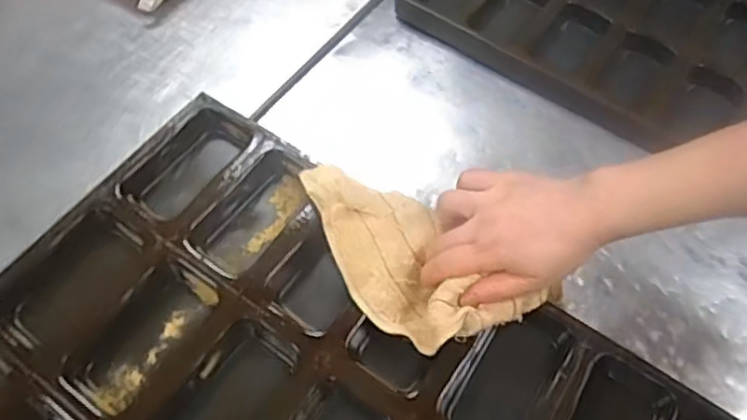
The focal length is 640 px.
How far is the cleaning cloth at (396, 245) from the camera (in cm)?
52.5
